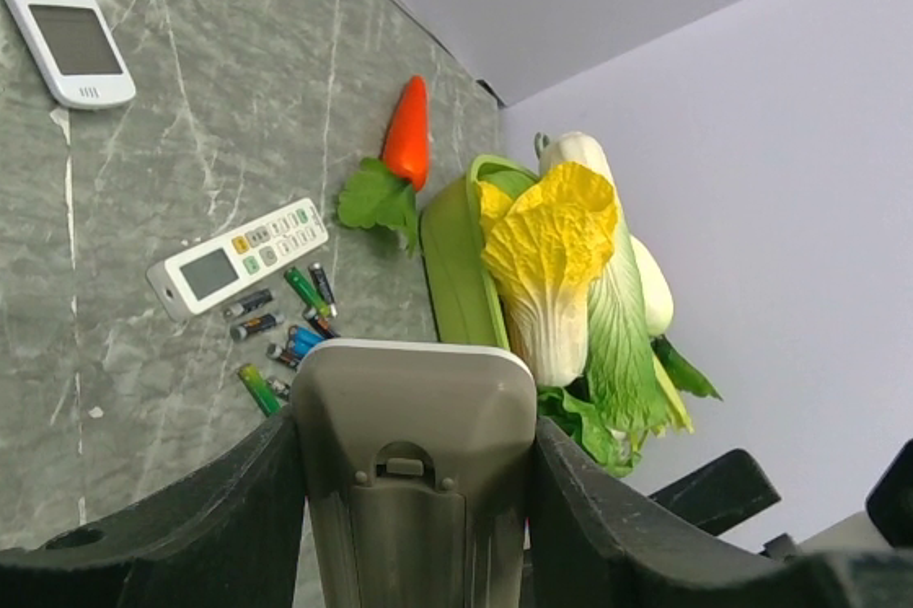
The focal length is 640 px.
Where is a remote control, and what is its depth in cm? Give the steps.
Position in the image: (414, 527)
Edges: (315, 538), (522, 538)
Size in the image = 522 - 315 = 207 px
True size: about 4.6 cm
Distance from the camera = focal length * true size / size in the image = 640 * 4.6 / 207 = 14.2 cm
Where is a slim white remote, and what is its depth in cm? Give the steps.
Position in the image: (240, 256)
Edges: (227, 232), (250, 285)
Size in the image = sqrt((250 - 227)^2 + (285 - 232)^2) = 58 px
True size: about 3.5 cm
Distance from the camera = focal length * true size / size in the image = 640 * 3.5 / 58 = 38.6 cm
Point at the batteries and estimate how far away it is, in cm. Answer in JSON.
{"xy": [281, 344], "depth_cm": 44.0}
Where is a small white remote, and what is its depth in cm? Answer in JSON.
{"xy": [61, 30], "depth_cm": 33.0}
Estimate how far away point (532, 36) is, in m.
0.809
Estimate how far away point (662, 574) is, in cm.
6.1
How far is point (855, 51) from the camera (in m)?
0.707
